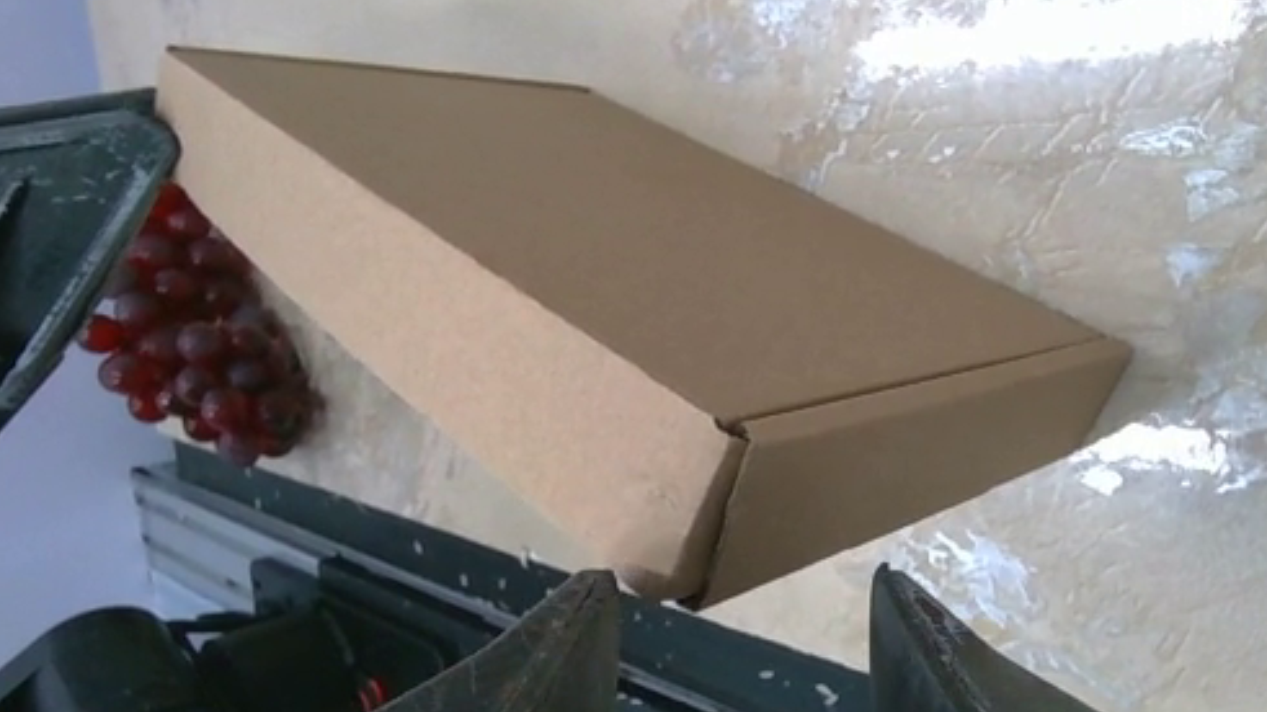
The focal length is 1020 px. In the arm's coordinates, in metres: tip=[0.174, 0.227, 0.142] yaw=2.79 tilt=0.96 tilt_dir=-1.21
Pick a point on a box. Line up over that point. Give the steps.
Box: pixel (723, 377)
Spot straight below the gripper: (738, 591)
Gap right in the picture ≈ -0.007 m
Gap up in the picture ≈ 0.030 m
Picture right, in the arm's axes = (cos(yaw), sin(yaw)) = (cos(2.79), sin(2.79)) = (-0.939, 0.344)
Picture up, in the arm's axes = (-sin(yaw), cos(yaw)) = (-0.344, -0.939)
Move = gap right × picture right + gap up × picture up = -0.007 × (-0.939, 0.344) + 0.030 × (-0.344, -0.939) = (-0.004, -0.031) m
Goal = tip + move = (0.174, 0.227) + (-0.004, -0.031) = (0.170, 0.196) m
Length of the move = √((-0.004)² + (-0.031)²) = 0.031 m
Lined up to begin with (within 0.02 m)? 0.031 ≥ 0.02, so no
